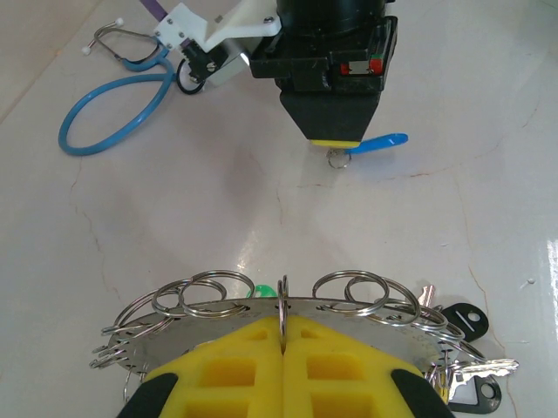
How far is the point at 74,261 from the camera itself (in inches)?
12.40

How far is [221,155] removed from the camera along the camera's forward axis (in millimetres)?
330

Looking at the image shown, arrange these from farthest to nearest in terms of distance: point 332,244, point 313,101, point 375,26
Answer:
point 332,244, point 313,101, point 375,26

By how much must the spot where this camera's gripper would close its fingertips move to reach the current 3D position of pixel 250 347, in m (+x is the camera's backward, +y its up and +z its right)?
(0.020, 0.005, -0.008)

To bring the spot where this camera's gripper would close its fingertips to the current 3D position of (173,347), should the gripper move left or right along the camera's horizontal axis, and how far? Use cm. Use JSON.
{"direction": "left", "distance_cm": 3.6}

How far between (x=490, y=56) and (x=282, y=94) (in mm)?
213

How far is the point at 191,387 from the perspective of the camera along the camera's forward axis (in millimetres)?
61

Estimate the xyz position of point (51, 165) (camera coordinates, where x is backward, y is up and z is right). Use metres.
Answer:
(-0.412, 0.053, -0.277)

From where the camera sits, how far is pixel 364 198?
10.19 inches

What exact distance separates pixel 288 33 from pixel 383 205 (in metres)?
0.136

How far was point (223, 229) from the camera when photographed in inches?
11.16

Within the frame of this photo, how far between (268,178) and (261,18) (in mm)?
140

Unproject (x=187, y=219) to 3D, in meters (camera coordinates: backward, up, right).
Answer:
(-0.300, -0.010, -0.080)

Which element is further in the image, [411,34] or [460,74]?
[411,34]

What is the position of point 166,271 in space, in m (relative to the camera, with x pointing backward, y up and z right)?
(-0.278, -0.051, -0.091)

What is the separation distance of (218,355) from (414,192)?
0.214 metres

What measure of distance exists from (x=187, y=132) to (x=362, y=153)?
0.190m

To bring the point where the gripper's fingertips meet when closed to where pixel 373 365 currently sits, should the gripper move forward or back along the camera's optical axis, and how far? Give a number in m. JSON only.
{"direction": "back", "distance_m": 0.027}

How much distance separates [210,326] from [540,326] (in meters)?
0.184

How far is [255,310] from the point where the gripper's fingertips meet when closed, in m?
0.011

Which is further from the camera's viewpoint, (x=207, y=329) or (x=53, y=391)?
(x=53, y=391)

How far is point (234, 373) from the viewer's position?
0.239 feet

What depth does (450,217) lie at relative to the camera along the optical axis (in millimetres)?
231

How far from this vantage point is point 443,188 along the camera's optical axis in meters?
0.244

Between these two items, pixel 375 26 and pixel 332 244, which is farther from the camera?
pixel 332 244

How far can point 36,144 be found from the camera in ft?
1.465

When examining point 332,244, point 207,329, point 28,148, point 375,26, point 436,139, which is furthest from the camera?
point 28,148
